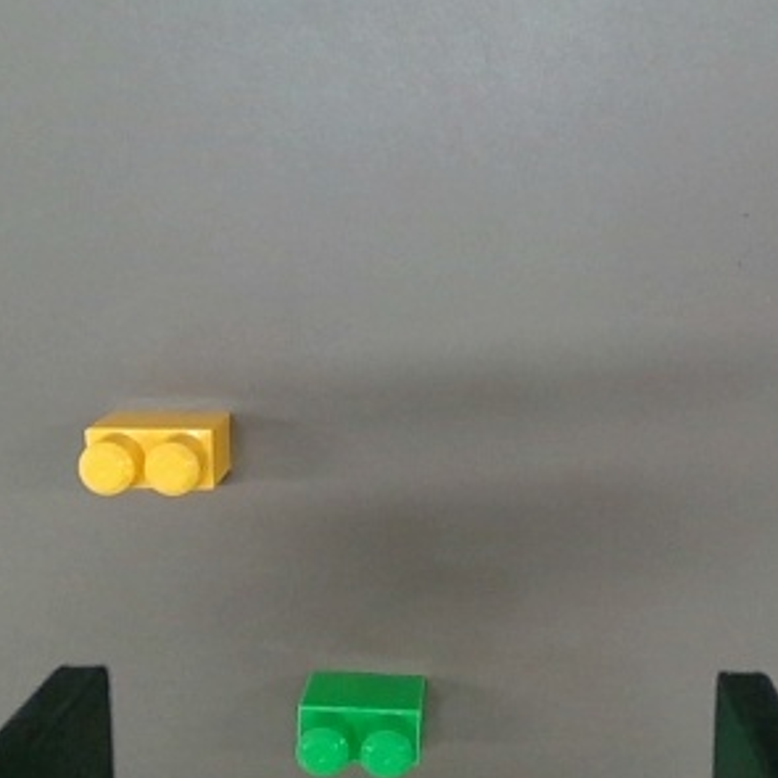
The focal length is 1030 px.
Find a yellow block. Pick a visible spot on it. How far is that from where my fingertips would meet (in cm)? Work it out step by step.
Where the fingertips would meet: pixel (418, 693), depth: about 16.4 cm
Yellow block: pixel (172, 452), depth: about 48.1 cm
Ahead = object depth - fingertip depth = 48.1 - 16.4 = 31.7 cm
Right of the fingertips: about -13.6 cm
Down from the fingertips: about 0.6 cm
Straight-line distance = sqrt(ahead^2 + right^2 + down^2) = sqrt(31.7^2 + (-13.6)^2 + 0.6^2) = 34.5 cm
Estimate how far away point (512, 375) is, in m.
0.54
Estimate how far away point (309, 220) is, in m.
0.52
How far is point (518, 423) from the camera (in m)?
0.54
